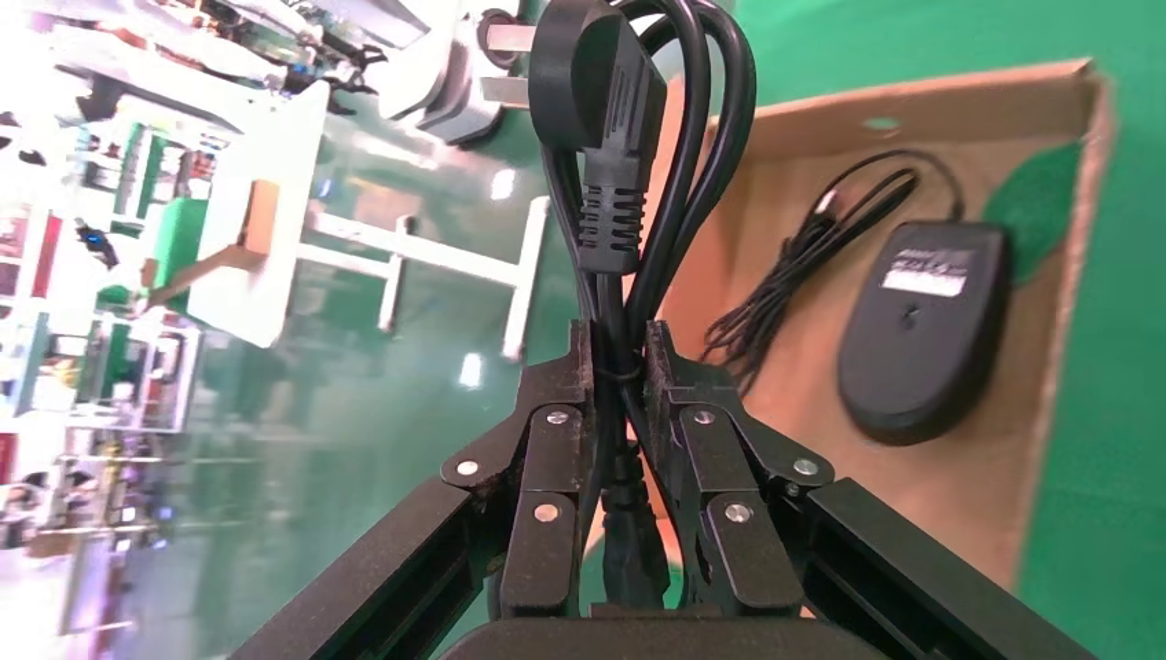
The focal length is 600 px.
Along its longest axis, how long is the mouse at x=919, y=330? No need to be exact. 0.10 metres
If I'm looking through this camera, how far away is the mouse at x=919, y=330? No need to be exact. 0.26 metres
